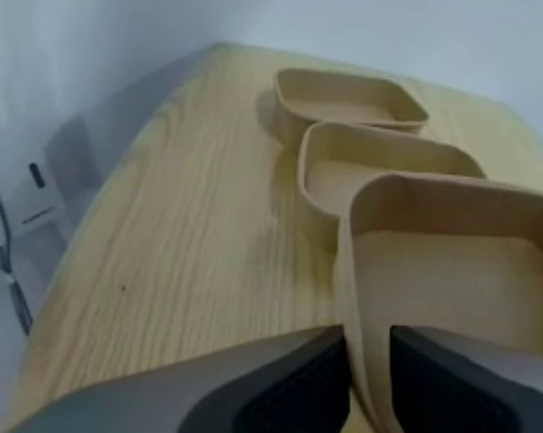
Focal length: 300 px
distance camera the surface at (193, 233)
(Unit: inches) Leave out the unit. 8.7
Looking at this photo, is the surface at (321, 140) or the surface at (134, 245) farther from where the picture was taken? surface at (321, 140)
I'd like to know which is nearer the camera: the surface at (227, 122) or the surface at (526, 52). surface at (227, 122)
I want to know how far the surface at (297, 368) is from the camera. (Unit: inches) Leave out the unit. 3.2
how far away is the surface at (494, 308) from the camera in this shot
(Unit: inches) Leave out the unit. 4.9
